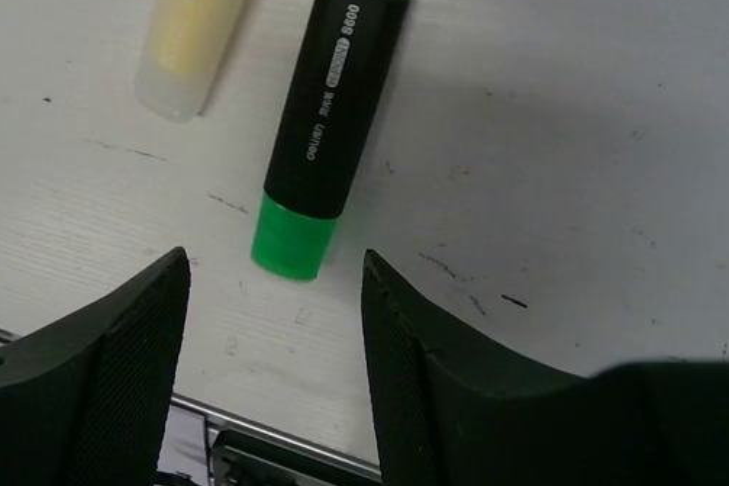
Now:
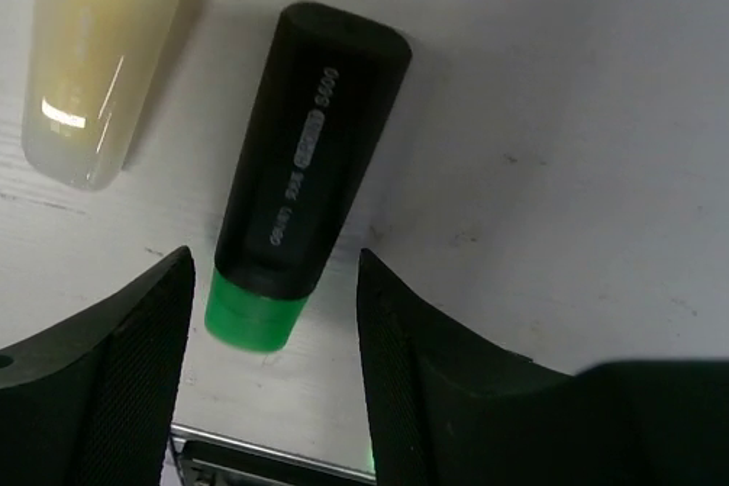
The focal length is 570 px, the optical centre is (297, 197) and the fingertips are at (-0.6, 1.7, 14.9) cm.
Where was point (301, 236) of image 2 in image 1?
[331, 152]
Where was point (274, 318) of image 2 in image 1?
[309, 238]
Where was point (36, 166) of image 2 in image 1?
[142, 102]
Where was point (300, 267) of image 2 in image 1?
[331, 185]
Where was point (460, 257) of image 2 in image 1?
[457, 190]
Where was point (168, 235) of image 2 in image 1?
[228, 178]
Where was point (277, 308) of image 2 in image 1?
[313, 227]
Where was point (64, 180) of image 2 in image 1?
[159, 113]
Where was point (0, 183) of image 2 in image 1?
[107, 135]
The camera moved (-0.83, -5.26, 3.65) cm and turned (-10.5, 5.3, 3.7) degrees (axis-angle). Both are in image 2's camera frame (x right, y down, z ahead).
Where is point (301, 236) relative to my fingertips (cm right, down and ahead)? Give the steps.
Same point in image 1: (331, 152)
Lens distortion: small
Corrected for the turn = (331, 152) rotated by (10.5, -5.3, -3.7) degrees = (272, 44)
Disparity in y = 44 − 236 = -192 px
Pixels from centre = 44 − 197 = -153 px
Depth = (focal length × move down − pixels from centre × move ahead) ÷ disparity = (570 × (-5.26) − (-153) × 3.65) ÷ (-192) = (-2998.2 − (-558.45)) ÷ (-192) = -2439.75 ÷ (-192) = 12.7 cm
Right of the camera = (x − centre x) × depth ÷ focal length = (301 − 297) × 12.7 ÷ 570 = 0.1 cm
Down from the camera = (y − centre y) × depth ÷ focal length = (236 − 197) × 12.7 ÷ 570 = 0.9 cm
From the fingertips = (right, down, depth) − fingertips = (0.1, 0.9, 12.7) − (-0.6, 1.7, 14.9) = (0.7, -0.8, -2.2) cm
Between the fingers? no
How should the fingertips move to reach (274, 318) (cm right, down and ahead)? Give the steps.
Same point in image 1: (309, 238)
Lens distortion: small
Corrected for the turn = (309, 238) rotated by (10.5, -5.3, -3.7) degrees = (255, 134)
Disparity in y = 134 − 318 = -184 px
Pixels from centre = 134 − 197 = -63 px
Depth = (focal length × move down − pixels from centre × move ahead) ÷ disparity = (570 × (-5.26) − (-63) × 3.65) ÷ (-184) = (-2998.2 − (-229.95)) ÷ (-184) = -2768.25 ÷ (-184) = 15.0 cm
Right of the camera = (x − centre x) × depth ÷ focal length = (274 − 297) × 15.0 ÷ 570 = -0.6 cm
Down from the camera = (y − centre y) × depth ÷ focal length = (318 − 197) × 15.0 ÷ 570 = 3.2 cm
From the fingertips = (right, down, depth) − fingertips = (-0.6, 3.2, 15.0) − (-0.6, 1.7, 14.9) = (0.0, 1.5, 0.1) cm
Between the fingers? maybe
